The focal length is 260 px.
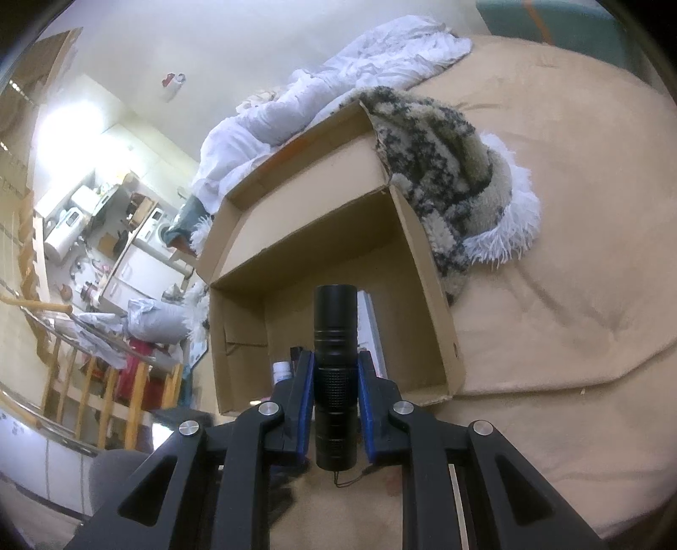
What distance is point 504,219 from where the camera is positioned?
0.236m

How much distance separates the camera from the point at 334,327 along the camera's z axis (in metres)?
0.108

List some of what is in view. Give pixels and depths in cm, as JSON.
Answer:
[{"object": "black flashlight", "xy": [334, 360], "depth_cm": 10.7}]

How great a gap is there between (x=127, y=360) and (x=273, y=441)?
173.5 centimetres

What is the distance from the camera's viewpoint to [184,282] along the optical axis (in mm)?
2620

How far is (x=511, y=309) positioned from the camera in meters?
0.228

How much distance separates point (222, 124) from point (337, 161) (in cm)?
62.5

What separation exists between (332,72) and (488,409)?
1144 mm

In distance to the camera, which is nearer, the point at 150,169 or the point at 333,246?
the point at 333,246

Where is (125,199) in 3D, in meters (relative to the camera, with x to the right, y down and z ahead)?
(-2.574, -1.149, 2.235)

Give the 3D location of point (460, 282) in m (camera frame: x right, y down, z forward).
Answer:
(0.136, -0.012, 0.265)

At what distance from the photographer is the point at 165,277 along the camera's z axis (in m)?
2.439

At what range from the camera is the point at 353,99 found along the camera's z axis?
31.8 cm

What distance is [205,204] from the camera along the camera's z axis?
599 mm

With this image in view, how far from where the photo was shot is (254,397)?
0.339 metres

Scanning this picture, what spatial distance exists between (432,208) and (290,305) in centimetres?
24.0

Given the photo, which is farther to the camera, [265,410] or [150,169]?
[150,169]

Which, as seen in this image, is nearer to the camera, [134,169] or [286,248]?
[286,248]
